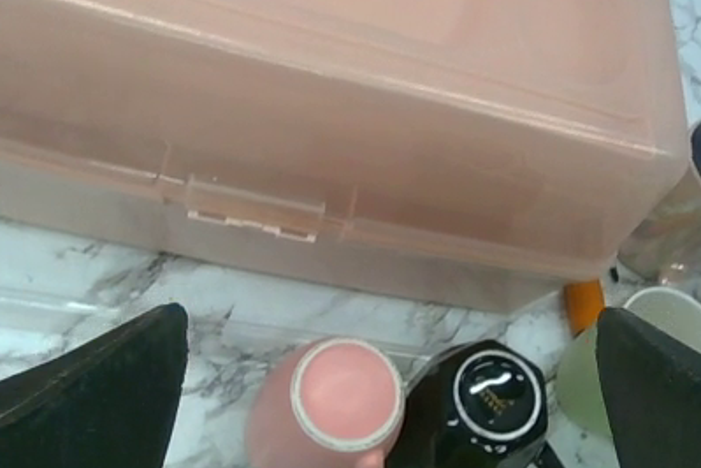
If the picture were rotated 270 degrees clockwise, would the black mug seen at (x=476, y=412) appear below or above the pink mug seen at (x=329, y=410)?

above

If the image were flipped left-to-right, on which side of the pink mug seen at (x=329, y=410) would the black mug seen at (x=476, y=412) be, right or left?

left

